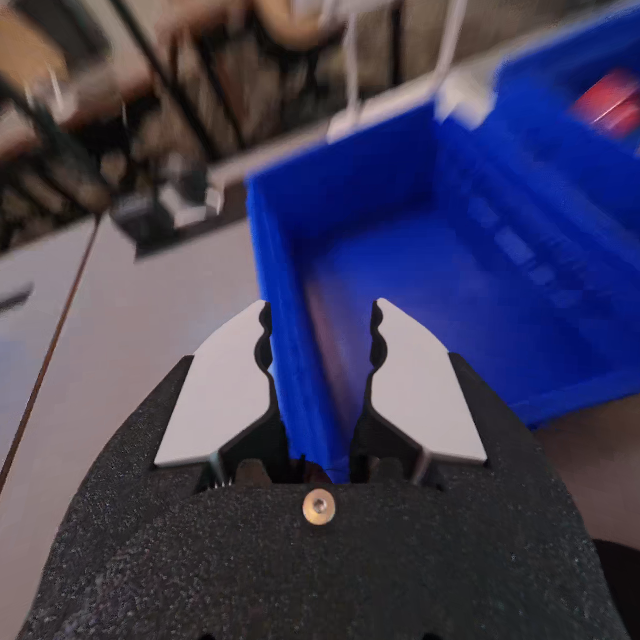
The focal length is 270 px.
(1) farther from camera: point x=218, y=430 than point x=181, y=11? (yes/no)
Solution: No.
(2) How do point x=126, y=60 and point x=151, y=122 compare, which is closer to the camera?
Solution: point x=126, y=60
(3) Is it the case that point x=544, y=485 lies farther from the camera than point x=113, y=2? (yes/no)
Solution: No.
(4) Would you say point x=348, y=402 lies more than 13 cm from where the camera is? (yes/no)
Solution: Yes.
